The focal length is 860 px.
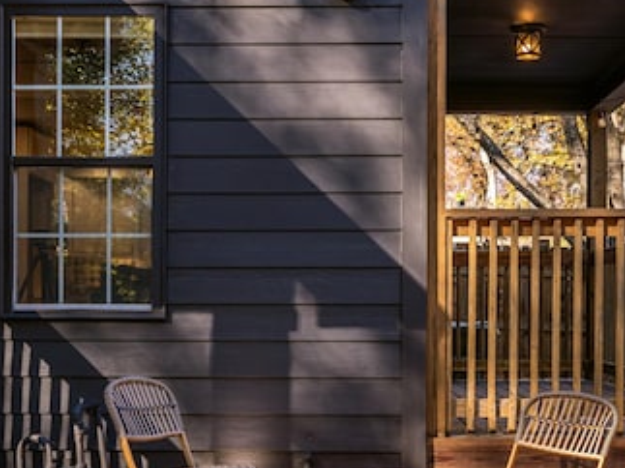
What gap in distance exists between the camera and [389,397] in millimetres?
4071

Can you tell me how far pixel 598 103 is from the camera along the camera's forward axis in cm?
745

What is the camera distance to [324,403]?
4090 millimetres

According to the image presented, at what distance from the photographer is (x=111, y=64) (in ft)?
14.1

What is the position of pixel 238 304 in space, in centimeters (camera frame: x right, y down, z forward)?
(-36, 34, 414)

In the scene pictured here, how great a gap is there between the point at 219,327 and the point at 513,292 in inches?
59.9

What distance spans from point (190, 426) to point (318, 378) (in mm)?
663

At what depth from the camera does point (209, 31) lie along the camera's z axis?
13.9 feet

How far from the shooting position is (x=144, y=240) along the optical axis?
422cm

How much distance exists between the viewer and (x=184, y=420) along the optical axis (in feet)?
13.4

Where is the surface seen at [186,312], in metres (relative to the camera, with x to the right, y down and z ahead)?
(-0.61, 0.38, 4.14)

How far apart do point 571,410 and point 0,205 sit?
285 centimetres

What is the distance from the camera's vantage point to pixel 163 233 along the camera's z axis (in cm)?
415

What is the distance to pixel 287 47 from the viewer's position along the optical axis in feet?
13.8

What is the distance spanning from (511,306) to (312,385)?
112 centimetres

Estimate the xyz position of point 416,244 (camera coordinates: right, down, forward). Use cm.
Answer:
(50, 5, 409)

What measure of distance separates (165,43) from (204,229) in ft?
3.01

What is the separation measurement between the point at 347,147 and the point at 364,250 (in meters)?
0.50
